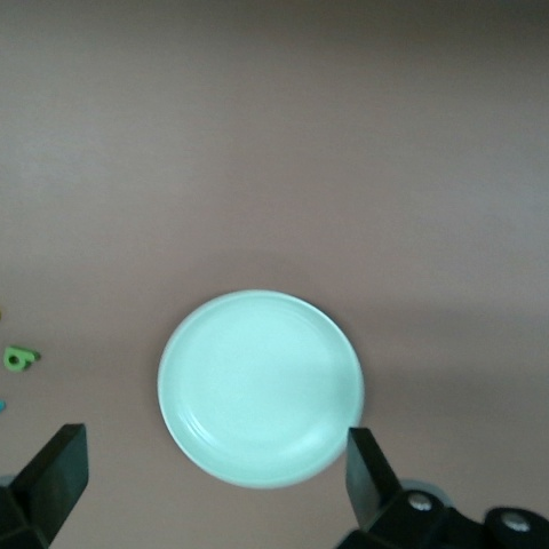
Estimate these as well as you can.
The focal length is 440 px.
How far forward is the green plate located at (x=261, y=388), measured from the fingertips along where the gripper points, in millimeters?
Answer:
281mm
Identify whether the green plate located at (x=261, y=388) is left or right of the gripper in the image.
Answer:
Right
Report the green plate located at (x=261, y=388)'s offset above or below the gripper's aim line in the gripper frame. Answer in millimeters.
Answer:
88mm down
